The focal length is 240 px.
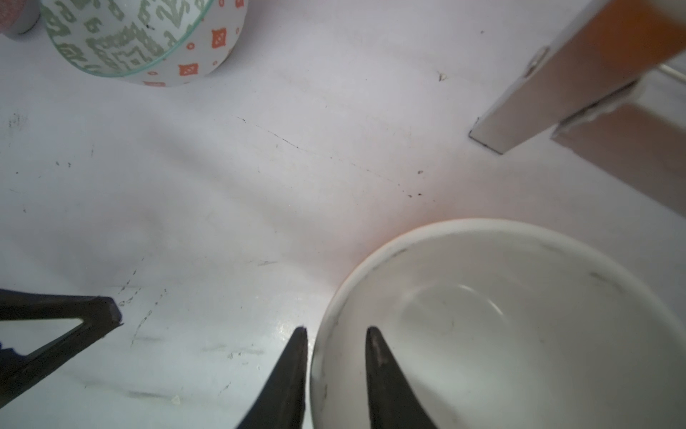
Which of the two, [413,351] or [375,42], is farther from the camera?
[375,42]

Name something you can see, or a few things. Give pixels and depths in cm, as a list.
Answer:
- green-patterned bowl (129, 37): 15.8 cm

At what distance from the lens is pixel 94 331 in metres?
0.126

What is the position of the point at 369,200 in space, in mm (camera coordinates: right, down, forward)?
(21, -1, 142)

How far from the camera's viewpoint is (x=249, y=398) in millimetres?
151

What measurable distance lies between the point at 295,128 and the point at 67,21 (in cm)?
13.6

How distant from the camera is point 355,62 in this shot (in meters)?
0.148

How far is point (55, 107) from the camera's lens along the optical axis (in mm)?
201

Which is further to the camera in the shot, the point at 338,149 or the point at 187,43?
the point at 338,149

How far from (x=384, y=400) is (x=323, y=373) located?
0.110 ft

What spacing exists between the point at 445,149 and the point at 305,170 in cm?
8.3

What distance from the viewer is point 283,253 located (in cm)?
15.1

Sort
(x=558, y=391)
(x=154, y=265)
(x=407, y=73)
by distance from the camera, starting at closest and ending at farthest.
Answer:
1. (x=558, y=391)
2. (x=407, y=73)
3. (x=154, y=265)

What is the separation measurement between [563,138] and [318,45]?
0.445 ft

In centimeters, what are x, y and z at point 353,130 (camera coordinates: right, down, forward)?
(1.2, -4.1, 14.6)

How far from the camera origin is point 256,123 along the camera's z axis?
16.0 centimetres

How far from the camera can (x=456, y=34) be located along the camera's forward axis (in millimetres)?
137

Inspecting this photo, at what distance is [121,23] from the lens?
0.157 metres
